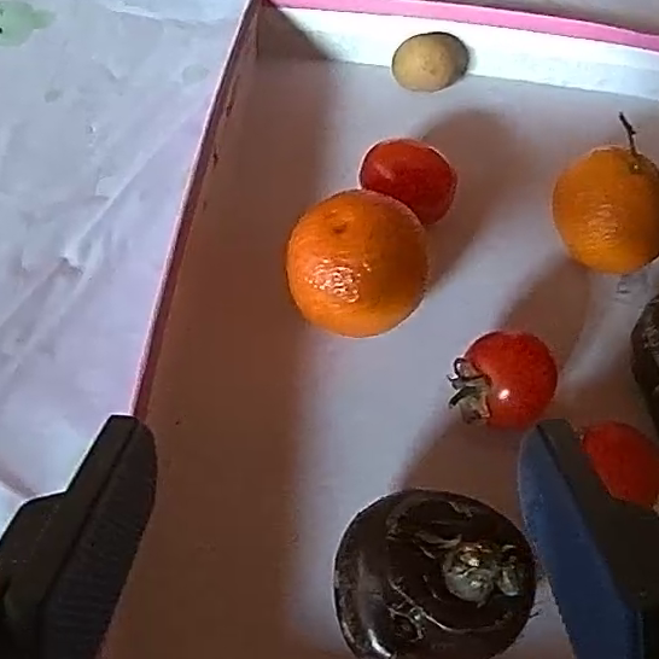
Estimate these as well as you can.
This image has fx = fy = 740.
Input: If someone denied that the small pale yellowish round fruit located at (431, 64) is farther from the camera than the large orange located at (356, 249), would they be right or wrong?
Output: wrong
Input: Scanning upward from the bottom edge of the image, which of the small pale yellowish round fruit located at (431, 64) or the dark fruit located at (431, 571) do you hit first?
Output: the dark fruit
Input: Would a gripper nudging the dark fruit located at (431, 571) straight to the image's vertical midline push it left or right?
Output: left
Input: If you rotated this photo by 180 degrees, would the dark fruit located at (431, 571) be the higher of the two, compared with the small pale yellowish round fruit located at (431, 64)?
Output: yes
